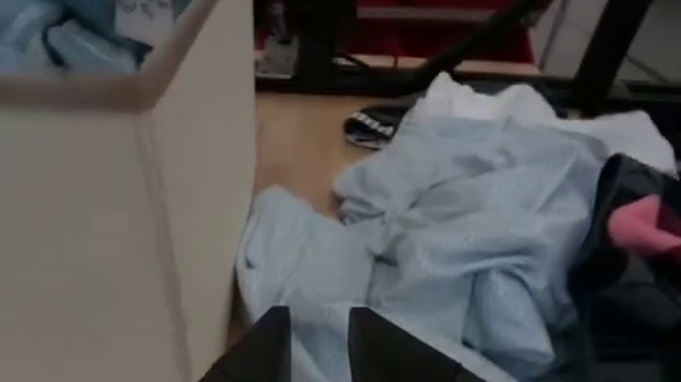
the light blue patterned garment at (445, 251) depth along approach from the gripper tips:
6 inches
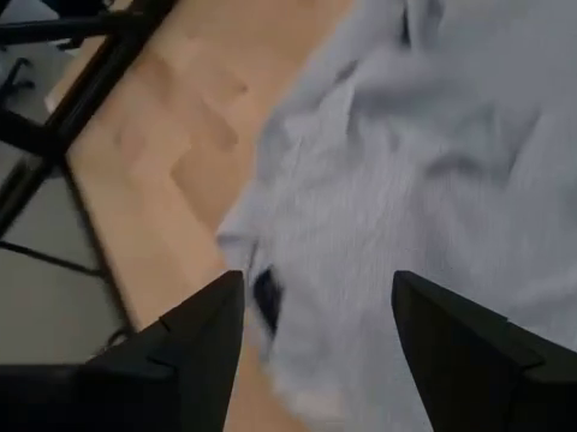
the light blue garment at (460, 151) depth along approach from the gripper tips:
4 inches
